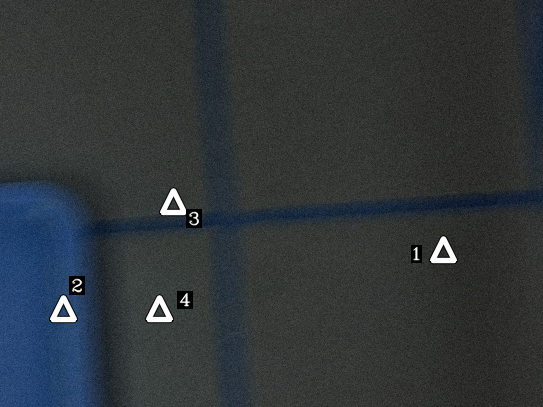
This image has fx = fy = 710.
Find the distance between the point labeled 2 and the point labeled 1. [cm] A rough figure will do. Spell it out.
twenty-eight centimetres
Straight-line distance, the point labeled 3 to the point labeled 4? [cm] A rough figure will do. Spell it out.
eight centimetres
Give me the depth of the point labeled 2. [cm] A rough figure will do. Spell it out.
fifty centimetres
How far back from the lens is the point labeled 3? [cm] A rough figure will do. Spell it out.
fifty-two centimetres
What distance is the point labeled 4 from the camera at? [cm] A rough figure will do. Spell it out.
fifty-two centimetres
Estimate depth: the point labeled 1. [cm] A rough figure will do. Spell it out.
fifty-three centimetres
